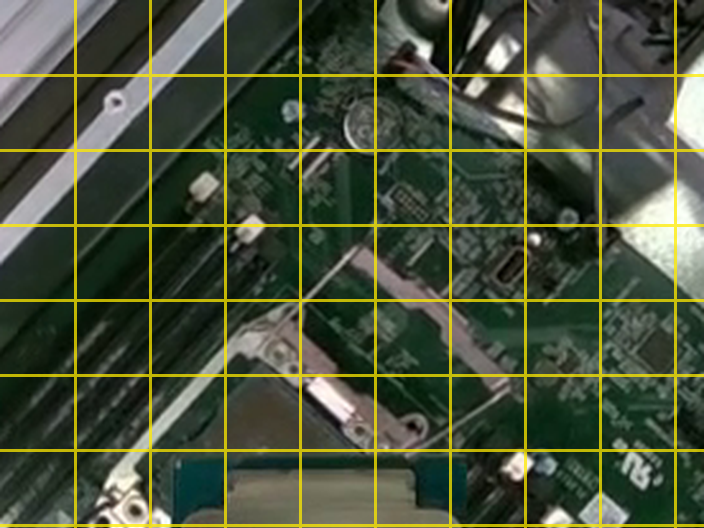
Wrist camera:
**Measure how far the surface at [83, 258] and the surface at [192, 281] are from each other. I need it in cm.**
3.8 centimetres

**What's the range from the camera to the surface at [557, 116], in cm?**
36.5 centimetres

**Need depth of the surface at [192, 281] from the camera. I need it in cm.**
33.9 centimetres

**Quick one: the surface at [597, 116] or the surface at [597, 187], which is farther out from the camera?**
the surface at [597, 116]

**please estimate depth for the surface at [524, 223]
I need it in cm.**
35.1 centimetres

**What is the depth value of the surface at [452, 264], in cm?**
34.9 centimetres

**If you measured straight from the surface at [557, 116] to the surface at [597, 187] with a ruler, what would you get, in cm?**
6.7 centimetres

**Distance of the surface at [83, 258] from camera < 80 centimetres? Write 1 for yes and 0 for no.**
1

